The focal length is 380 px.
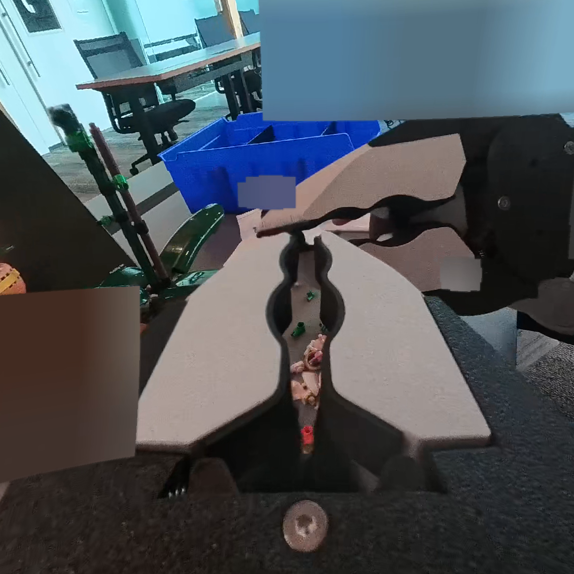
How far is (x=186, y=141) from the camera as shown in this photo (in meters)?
0.586

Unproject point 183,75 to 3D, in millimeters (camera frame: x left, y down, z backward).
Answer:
(640, -1333, -2312)

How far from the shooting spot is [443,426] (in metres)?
0.066

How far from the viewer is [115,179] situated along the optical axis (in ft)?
0.739

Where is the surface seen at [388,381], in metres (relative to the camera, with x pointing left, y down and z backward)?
(-0.020, 0.018, -0.074)

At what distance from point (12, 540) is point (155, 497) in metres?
0.019

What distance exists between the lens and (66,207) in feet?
1.116

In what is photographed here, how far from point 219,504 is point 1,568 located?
0.029 meters

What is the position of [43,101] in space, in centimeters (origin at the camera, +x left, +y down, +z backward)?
(274.6, -213.0, -431.2)

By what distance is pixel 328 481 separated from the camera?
238 mm

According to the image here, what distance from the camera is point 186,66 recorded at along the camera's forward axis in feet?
7.331

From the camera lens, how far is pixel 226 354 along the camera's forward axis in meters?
0.082

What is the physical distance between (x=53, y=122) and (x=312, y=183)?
0.110 metres

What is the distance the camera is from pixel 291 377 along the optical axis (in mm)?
306

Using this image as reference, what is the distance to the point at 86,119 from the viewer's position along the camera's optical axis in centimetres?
464.7

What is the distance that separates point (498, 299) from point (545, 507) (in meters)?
0.123

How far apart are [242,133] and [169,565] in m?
0.707
